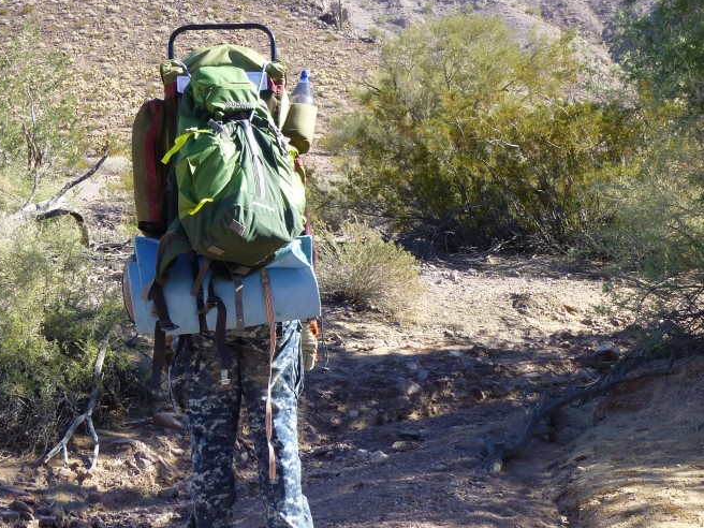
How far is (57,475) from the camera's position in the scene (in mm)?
5469

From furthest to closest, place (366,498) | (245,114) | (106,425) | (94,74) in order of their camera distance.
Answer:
1. (94,74)
2. (106,425)
3. (366,498)
4. (245,114)

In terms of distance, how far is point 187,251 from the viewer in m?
3.06

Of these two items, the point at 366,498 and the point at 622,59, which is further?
the point at 622,59

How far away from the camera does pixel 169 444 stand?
19.6ft

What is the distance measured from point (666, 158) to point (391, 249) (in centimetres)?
264

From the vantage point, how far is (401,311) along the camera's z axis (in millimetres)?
8555

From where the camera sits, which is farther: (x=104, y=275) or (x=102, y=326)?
(x=104, y=275)

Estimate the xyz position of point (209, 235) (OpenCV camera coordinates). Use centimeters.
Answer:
(-42, -8, 293)

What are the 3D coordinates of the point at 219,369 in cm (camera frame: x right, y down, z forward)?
(-44, 35, 323)

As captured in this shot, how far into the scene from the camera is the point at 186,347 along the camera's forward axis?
128 inches

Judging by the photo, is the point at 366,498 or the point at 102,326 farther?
the point at 102,326

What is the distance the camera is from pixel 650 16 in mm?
10899

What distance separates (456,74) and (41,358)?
9831 mm

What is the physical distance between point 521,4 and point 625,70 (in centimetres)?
4774

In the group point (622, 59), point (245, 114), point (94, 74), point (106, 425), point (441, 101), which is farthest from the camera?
point (94, 74)

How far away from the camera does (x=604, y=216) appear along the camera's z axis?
36.5ft

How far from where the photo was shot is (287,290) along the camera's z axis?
3128 millimetres

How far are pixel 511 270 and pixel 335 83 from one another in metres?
25.4

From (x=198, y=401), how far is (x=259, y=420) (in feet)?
0.70

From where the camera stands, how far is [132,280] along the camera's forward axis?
3.11m

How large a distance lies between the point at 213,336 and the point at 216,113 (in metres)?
0.71

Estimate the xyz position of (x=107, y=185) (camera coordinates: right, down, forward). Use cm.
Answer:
(-349, -113, 1398)
